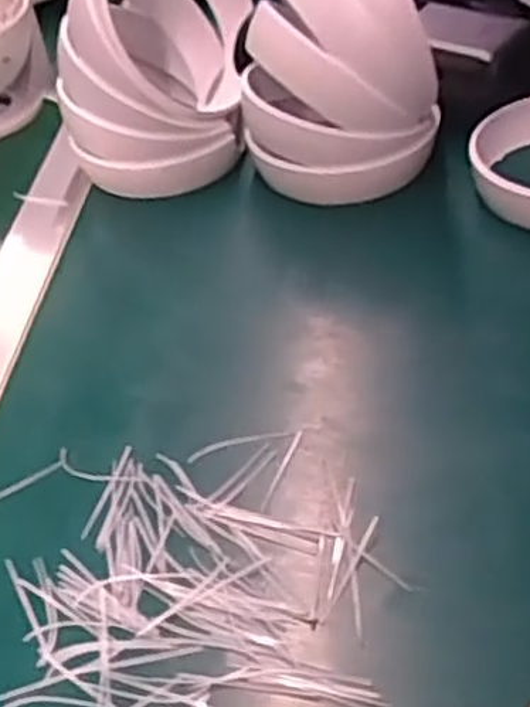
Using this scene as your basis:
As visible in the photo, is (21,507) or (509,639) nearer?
(509,639)

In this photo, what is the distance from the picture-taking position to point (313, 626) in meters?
0.353

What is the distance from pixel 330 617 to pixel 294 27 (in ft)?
1.073

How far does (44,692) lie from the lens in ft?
1.120

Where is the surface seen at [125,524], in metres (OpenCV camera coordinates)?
(-0.061, 0.075, 0.399)

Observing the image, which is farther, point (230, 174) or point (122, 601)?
point (230, 174)

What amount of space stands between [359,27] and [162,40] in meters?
0.188

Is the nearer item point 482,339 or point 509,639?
point 509,639

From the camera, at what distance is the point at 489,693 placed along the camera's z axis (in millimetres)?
321

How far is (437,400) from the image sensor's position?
0.445 metres

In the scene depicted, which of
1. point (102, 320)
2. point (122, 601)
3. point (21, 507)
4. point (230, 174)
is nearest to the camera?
point (122, 601)

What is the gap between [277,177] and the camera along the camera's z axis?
0.580 metres

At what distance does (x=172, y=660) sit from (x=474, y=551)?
0.129 meters

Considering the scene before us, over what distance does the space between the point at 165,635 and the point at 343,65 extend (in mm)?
317

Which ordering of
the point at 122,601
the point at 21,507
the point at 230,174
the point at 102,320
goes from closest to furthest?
the point at 122,601
the point at 21,507
the point at 102,320
the point at 230,174

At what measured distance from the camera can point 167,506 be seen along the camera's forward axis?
403 mm

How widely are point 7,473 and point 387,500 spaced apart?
0.582 ft

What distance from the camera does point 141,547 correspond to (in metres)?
0.388

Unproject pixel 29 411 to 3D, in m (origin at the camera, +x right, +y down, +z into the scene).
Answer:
(-0.119, 0.030, 0.465)

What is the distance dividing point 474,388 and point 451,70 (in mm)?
246

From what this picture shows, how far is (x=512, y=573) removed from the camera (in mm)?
363

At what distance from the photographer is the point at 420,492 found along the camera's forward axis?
401 millimetres

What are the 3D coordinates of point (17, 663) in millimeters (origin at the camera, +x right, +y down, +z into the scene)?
(-98, 123, 352)
